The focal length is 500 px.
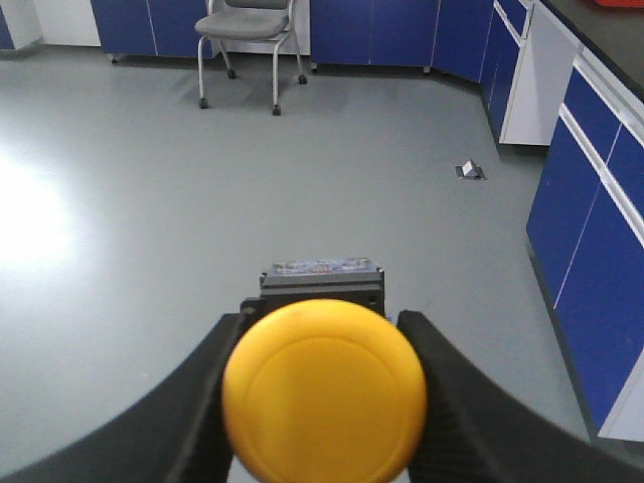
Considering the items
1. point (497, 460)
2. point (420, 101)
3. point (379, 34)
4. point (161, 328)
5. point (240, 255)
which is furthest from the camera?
point (379, 34)

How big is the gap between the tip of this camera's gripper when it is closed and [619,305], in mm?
1173

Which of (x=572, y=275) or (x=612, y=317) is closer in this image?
(x=612, y=317)

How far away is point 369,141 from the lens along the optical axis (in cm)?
251.7

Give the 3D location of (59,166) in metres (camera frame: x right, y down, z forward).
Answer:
(-1.203, -0.276, 2.321)

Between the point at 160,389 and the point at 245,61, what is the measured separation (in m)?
3.74

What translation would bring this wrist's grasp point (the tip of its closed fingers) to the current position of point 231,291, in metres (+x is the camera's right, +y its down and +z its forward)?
(-0.291, 0.182, 1.508)

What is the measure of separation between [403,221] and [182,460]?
1.90m

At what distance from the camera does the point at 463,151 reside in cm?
244.5

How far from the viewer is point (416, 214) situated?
198.3 cm

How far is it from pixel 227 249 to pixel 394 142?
111.1 centimetres

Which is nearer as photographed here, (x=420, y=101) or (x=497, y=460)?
(x=497, y=460)

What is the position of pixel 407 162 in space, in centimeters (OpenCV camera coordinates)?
(40.1, -29.8, 232.8)

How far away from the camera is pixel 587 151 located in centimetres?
130.5

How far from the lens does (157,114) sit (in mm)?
2822

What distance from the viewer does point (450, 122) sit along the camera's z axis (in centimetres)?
268.6

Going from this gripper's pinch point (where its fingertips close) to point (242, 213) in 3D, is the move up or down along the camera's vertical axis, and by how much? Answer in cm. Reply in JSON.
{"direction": "up", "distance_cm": 8.0}

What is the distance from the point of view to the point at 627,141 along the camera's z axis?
1.08 metres

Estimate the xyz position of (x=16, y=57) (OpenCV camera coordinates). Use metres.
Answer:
(-2.251, -1.249, 3.723)

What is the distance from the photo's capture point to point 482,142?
2.53m

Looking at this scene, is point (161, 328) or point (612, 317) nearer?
point (612, 317)

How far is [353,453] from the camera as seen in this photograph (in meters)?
0.09

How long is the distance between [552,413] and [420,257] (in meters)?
0.66

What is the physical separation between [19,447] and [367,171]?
1.62 meters

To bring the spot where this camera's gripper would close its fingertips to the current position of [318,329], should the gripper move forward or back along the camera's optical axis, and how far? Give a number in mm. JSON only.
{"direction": "back", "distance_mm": 30}

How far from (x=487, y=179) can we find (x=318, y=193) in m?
0.76

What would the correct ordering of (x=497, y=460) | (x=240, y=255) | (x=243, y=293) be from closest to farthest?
(x=497, y=460) < (x=243, y=293) < (x=240, y=255)
